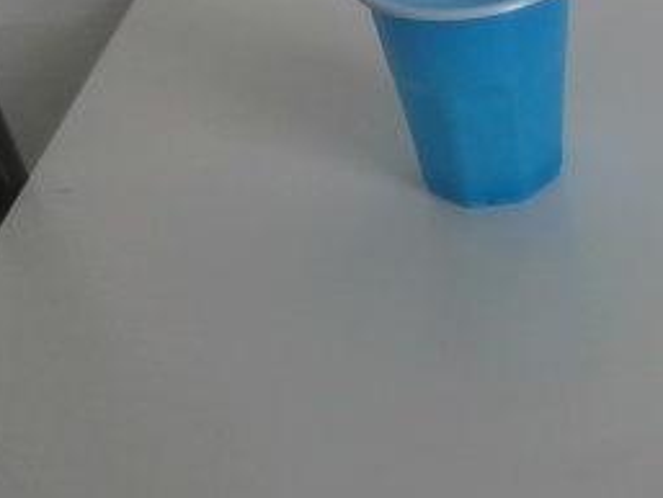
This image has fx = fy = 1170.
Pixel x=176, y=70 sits 540mm from the camera.
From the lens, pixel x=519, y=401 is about 321mm away.
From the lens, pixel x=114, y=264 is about 420mm away.
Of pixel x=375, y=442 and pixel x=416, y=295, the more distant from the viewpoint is pixel x=416, y=295.
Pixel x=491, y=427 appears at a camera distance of 316mm.
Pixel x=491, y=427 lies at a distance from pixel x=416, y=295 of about 68mm.
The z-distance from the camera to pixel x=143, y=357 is 373mm.
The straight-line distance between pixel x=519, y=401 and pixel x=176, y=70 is 276mm.
